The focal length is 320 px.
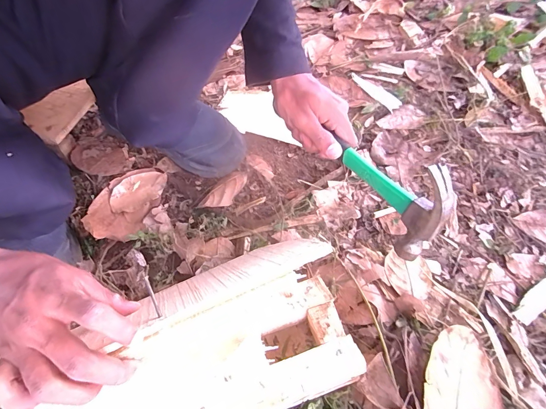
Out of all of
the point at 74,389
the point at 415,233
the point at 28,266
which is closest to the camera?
the point at 74,389

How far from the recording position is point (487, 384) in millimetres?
302

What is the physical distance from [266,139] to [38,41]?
310mm

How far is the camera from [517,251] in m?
0.390

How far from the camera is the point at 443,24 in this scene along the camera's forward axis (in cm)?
63.6

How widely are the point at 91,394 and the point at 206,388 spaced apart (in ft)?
0.273

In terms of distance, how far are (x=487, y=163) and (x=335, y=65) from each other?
302 millimetres

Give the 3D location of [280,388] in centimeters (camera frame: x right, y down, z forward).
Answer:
(0.5, 14.9, 26.0)

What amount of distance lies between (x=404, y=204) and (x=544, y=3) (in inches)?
23.40

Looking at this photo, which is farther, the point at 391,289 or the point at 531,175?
the point at 531,175

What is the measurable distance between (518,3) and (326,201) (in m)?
0.578

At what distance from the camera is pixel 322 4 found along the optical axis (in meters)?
0.720

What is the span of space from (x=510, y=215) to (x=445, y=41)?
0.368 metres

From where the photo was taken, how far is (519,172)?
0.447 meters

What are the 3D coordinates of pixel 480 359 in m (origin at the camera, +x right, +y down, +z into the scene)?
(0.191, 0.144, 0.313)

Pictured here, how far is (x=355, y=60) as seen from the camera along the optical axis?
608mm

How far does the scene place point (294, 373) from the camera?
0.269 meters

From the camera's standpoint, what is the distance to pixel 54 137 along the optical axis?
1.436 ft

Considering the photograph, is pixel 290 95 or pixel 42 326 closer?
pixel 42 326

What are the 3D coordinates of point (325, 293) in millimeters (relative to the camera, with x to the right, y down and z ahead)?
(50, 86, 315)

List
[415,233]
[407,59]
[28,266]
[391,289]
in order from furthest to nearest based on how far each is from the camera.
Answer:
[407,59] → [391,289] → [415,233] → [28,266]

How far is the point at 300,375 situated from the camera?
269 mm

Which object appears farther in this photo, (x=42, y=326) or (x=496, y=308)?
(x=496, y=308)
